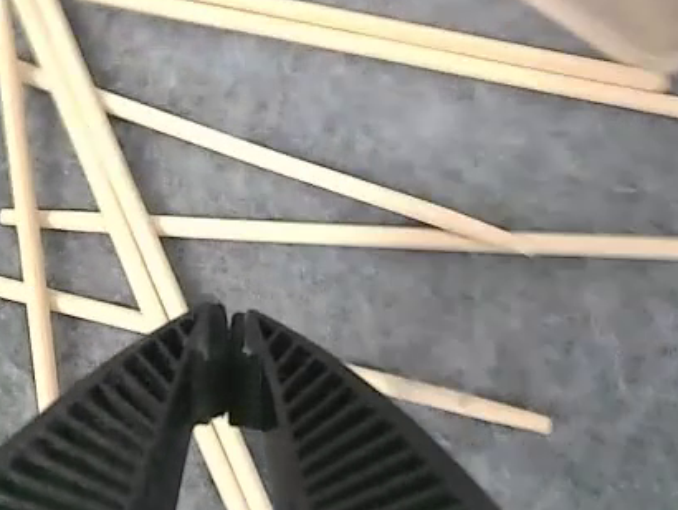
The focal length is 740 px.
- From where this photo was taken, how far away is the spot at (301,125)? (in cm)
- ~20.7 centimeters
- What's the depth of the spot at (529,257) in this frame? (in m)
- ~0.212 meters
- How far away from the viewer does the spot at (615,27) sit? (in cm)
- ~20.7 centimeters
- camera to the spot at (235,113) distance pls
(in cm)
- ~20.6 centimeters
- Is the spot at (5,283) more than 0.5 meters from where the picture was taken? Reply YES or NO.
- NO
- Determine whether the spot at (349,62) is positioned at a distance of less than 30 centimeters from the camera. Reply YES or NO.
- YES
